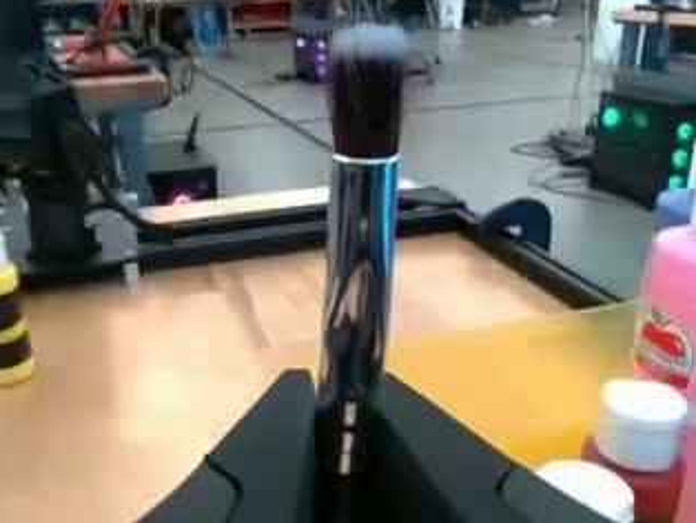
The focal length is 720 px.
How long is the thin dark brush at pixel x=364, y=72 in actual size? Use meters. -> 0.014
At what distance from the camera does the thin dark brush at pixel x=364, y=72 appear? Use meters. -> 0.077
